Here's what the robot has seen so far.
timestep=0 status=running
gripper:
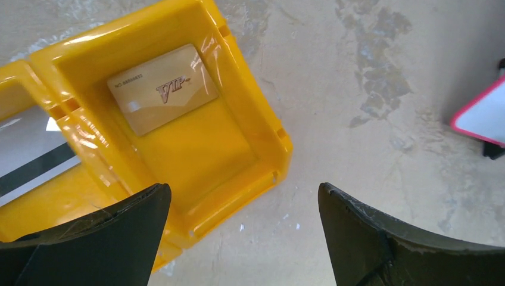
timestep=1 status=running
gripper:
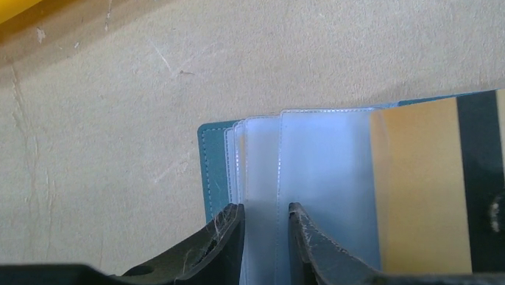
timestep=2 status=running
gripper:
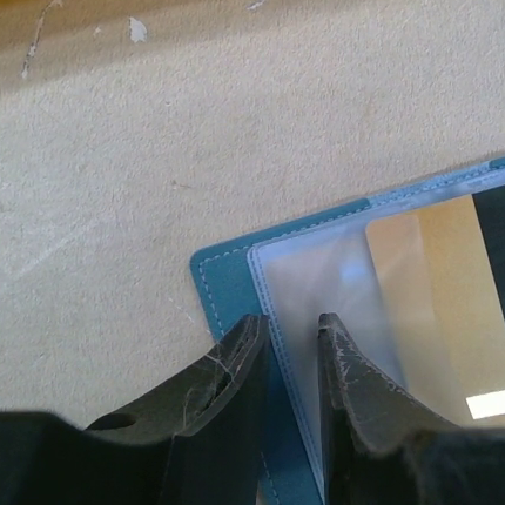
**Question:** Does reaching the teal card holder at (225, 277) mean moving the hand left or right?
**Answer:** left

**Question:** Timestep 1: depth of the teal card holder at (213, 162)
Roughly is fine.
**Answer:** about 16 cm

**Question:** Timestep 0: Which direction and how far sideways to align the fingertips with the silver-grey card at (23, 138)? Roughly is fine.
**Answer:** 18 cm left

